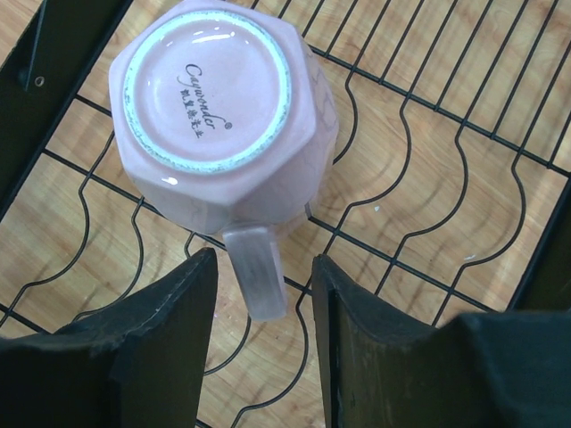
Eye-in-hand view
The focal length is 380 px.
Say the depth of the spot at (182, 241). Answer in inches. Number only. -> 9.4
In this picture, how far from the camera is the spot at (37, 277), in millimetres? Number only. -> 237
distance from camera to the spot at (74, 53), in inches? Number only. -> 8.2
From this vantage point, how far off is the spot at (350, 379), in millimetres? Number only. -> 64
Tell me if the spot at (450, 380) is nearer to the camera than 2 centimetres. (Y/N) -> N.
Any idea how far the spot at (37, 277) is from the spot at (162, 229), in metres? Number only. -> 0.085
